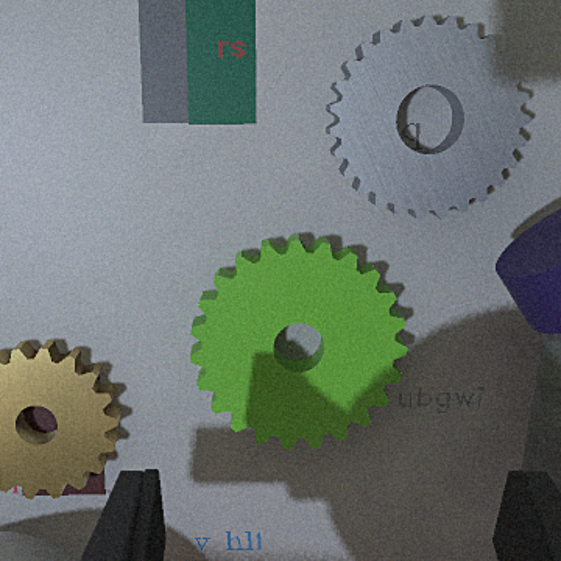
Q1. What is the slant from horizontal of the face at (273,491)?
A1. about 0 deg

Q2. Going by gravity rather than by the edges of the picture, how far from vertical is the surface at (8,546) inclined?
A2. about 6 deg

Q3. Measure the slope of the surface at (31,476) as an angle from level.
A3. about 0 deg

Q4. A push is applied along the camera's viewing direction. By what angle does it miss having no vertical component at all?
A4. about 78 deg

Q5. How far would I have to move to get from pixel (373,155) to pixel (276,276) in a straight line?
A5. about 1.3 in

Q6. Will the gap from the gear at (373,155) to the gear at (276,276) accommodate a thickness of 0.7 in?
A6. no

